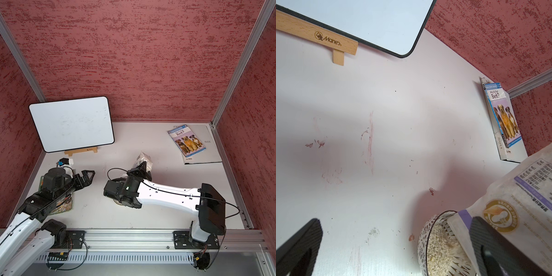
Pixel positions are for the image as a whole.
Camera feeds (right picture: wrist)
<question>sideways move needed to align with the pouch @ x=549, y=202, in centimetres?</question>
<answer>18.8 right</answer>
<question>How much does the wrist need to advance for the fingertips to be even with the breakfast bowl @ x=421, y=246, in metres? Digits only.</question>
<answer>0.075</answer>
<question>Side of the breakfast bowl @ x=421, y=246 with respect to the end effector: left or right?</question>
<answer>right</answer>
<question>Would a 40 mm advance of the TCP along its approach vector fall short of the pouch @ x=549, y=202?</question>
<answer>Yes</answer>
